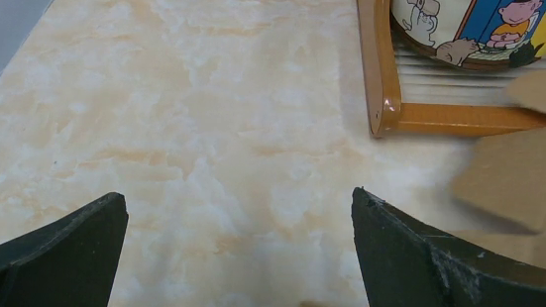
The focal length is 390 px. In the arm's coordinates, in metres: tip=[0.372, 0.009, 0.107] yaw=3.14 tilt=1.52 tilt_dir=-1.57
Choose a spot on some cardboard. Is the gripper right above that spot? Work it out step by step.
Cardboard: pixel (502, 182)
Spot straight below the gripper: (247, 280)
Gap right in the image ≈ 0.151 m
Gap up in the image ≈ 0.046 m
Image right, in the arm's axes = (cos(yaw), sin(yaw)) = (cos(3.14), sin(3.14)) = (-1.000, 0.002)
Image up, in the arm's axes = (-sin(yaw), cos(yaw)) = (-0.002, -1.000)
Move = gap right * image right + gap up * image up = 0.151 * (-1.000, 0.002) + 0.046 * (-0.002, -1.000) = (-0.151, -0.046) m
Target = tip + move = (0.372, 0.009) + (-0.151, -0.046) = (0.221, -0.037) m
Distance to move = sqrt((-0.151)^2 + (-0.046)^2) = 0.158 m
Lined up (within 0.02 m)? 0.158 >= 0.02, so no
